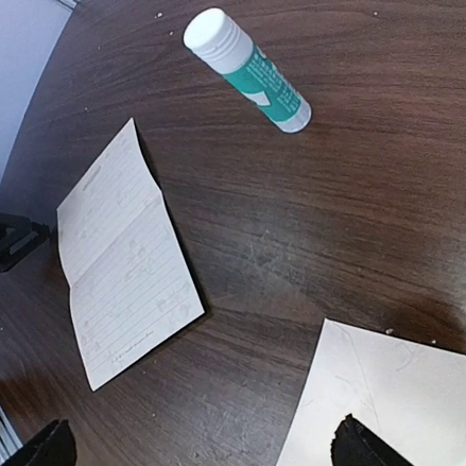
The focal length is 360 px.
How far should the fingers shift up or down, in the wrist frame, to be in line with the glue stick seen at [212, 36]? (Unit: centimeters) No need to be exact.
Up: 12 cm
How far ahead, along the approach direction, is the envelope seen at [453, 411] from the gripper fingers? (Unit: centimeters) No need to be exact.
Approximately 2 cm
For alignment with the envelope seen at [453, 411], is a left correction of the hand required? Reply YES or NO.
NO
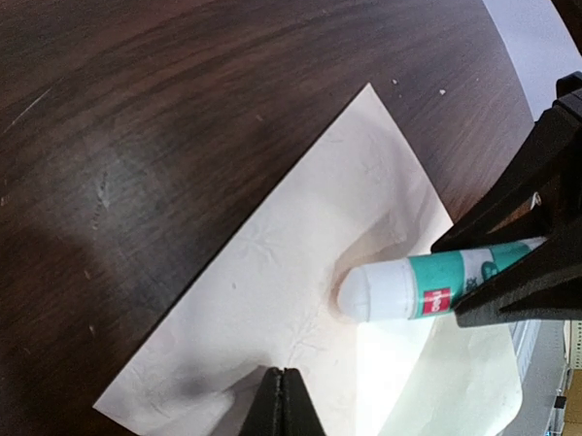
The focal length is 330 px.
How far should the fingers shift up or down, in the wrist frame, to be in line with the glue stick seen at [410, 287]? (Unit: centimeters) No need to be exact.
Up: 2 cm
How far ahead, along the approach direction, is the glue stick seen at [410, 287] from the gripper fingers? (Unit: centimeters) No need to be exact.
Approximately 2 cm
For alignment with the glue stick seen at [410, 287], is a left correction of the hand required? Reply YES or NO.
NO
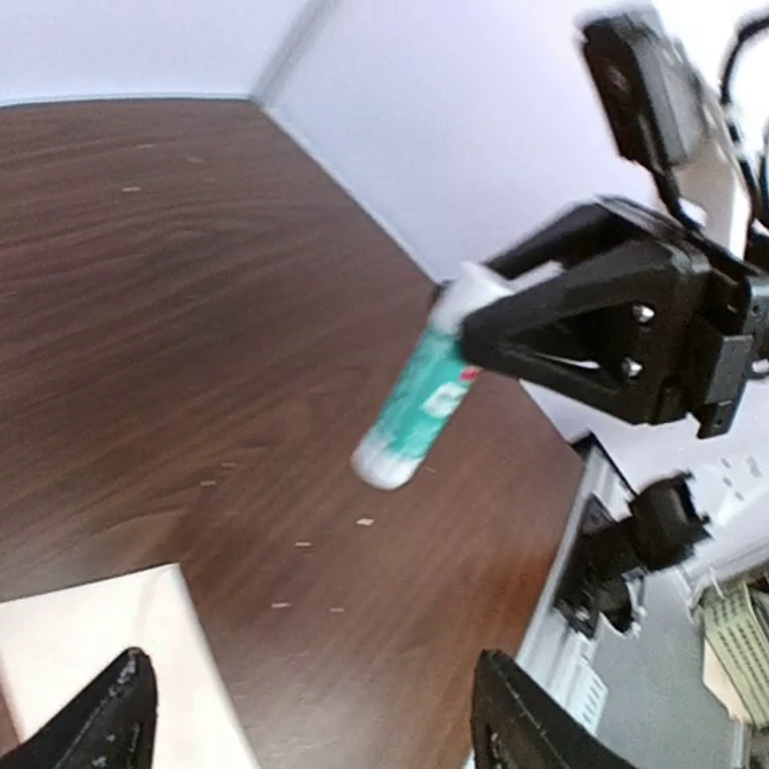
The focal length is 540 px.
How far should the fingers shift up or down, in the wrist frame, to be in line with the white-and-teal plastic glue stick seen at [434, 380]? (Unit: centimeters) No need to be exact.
Up: 2 cm
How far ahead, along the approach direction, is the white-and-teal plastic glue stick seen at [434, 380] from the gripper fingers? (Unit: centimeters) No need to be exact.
Approximately 10 cm
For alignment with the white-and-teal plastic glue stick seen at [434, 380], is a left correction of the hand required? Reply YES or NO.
NO
